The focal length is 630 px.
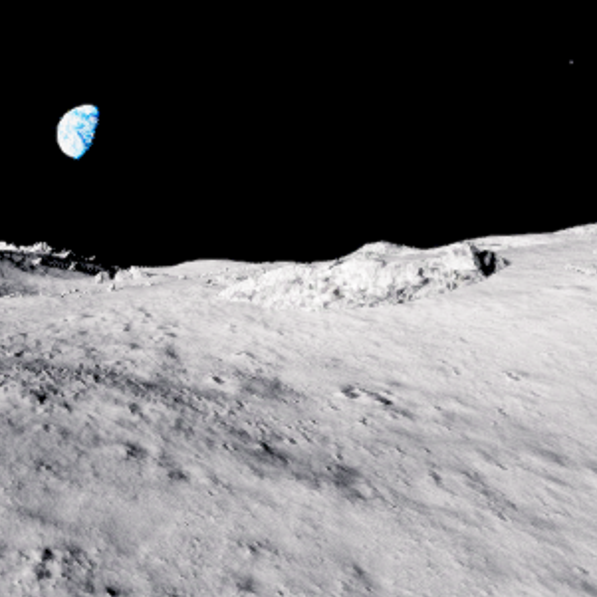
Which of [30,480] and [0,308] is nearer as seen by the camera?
[30,480]

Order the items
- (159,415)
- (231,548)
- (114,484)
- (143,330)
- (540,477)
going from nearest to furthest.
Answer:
1. (231,548)
2. (114,484)
3. (540,477)
4. (159,415)
5. (143,330)

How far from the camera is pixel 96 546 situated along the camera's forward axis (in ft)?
36.2

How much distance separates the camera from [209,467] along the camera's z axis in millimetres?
14689

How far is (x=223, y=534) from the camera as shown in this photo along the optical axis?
11.9 m

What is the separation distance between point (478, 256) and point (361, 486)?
75.9ft

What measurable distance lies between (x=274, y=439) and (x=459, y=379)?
26.7ft

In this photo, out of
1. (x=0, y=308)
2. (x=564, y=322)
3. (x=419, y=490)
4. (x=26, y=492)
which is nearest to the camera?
(x=26, y=492)

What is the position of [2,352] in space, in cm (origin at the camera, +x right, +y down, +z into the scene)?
(-1156, 205, 2455)

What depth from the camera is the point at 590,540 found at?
42.6 feet

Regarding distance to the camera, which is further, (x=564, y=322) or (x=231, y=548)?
(x=564, y=322)

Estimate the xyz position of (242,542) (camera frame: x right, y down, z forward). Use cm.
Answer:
(-103, 435, 1174)

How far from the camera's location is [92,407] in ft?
59.2

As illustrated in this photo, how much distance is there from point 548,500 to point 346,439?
198 inches

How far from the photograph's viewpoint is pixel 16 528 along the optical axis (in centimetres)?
1123

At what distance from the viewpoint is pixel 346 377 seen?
22.5m

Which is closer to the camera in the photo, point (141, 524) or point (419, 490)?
point (141, 524)

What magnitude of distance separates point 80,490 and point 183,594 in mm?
3831

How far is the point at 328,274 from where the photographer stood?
3261cm

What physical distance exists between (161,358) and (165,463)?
34.2 feet

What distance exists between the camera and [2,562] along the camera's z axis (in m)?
10.2

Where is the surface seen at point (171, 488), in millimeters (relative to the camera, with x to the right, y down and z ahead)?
(-2669, 3923, 13453)

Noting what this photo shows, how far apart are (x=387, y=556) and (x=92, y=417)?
9088 mm
